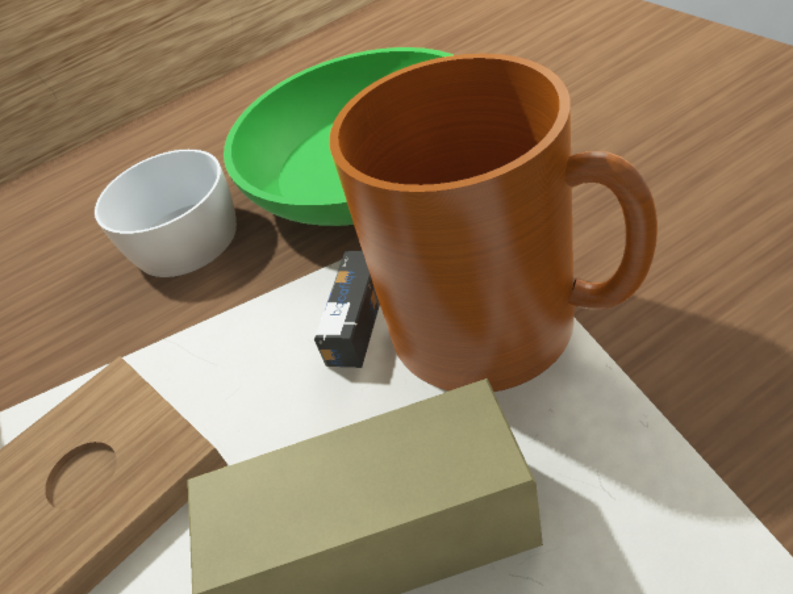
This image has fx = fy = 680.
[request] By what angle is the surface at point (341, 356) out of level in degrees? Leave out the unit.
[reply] 90
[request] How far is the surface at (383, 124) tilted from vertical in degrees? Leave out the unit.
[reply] 0
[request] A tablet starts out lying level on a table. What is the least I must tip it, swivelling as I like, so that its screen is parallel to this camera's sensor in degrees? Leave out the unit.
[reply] 45
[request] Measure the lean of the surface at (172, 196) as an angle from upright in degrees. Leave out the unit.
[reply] 12
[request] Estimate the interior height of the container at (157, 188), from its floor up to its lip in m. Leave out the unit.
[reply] 0.03
